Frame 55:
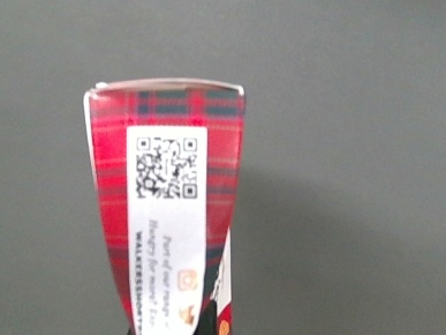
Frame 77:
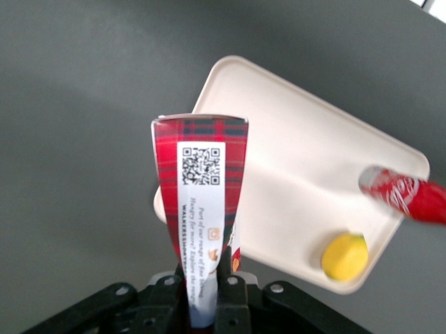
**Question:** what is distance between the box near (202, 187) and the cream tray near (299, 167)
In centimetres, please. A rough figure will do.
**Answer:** 33 centimetres

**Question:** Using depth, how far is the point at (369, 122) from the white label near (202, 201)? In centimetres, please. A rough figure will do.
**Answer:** 39 centimetres

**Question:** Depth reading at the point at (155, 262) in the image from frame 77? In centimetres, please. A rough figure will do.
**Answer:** 43 centimetres

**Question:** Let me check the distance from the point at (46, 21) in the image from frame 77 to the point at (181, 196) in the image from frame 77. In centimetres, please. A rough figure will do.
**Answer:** 39 centimetres

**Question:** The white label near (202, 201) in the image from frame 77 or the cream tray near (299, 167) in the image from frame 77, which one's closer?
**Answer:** The white label

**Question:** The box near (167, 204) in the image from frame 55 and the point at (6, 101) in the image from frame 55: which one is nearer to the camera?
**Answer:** The box near (167, 204) in the image from frame 55

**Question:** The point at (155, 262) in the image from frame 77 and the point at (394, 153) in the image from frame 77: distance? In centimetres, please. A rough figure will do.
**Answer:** 42 centimetres

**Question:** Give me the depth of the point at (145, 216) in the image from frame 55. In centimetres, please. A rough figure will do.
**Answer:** 11 centimetres

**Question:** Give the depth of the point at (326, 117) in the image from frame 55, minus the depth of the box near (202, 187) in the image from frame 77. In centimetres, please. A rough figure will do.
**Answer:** 32 centimetres

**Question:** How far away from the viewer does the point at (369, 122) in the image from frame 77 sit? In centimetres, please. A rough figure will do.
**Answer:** 41 centimetres

